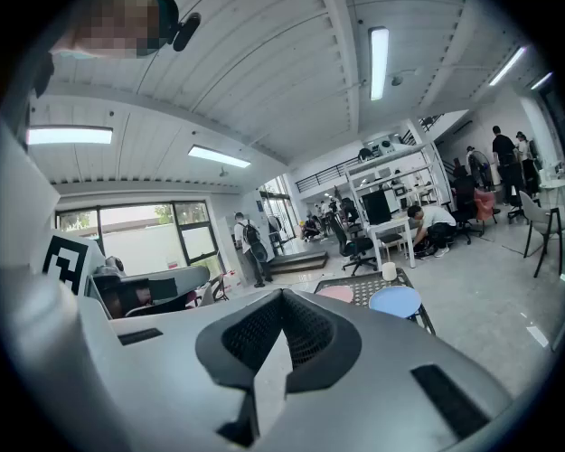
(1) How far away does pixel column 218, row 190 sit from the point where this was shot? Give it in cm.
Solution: 353.0 centimeters from the camera.
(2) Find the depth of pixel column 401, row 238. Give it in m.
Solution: 1.786 meters or so.
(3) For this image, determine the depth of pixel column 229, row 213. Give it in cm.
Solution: About 381.4 centimeters from the camera.
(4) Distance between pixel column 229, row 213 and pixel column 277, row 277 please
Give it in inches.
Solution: ~87.9 inches
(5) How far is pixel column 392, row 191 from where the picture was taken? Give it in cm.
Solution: Approximately 205.2 centimeters.
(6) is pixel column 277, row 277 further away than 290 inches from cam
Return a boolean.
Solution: false
